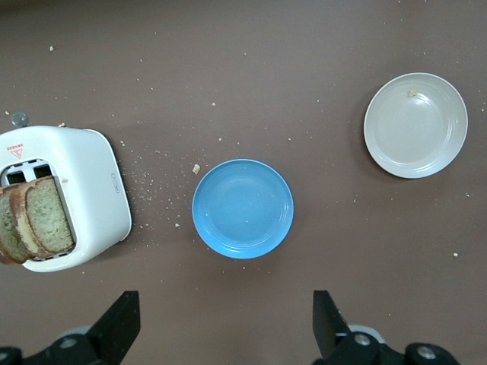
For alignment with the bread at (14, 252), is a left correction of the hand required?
yep
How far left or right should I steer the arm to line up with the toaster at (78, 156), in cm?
25.1 centimeters left
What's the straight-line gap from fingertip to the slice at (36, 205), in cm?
35.8 centimeters
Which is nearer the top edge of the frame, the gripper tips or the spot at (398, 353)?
the gripper tips
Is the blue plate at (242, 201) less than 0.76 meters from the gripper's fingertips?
yep
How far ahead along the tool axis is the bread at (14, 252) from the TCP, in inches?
8.8 inches
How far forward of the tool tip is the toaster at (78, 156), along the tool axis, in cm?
30.0 centimeters
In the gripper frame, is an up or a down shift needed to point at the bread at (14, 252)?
down
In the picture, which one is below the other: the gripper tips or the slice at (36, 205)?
the gripper tips
